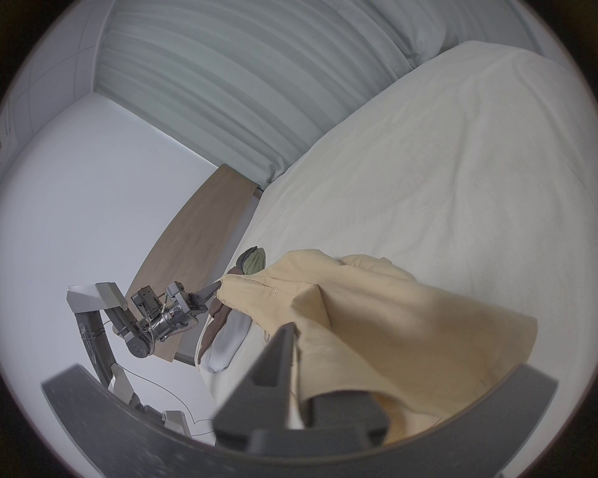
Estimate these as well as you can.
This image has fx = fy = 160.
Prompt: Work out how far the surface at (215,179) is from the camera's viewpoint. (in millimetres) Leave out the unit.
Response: 1209

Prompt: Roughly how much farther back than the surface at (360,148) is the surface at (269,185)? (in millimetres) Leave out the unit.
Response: 915

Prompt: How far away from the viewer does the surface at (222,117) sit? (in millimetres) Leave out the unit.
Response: 981

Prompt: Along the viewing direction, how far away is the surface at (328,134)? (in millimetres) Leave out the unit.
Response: 924

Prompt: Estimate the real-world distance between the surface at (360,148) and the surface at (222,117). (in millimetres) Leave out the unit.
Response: 1125

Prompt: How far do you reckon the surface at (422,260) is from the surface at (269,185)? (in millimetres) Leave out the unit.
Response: 1378

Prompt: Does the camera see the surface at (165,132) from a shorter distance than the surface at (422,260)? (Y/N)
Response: N.

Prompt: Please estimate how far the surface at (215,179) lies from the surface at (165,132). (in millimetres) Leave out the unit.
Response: 713

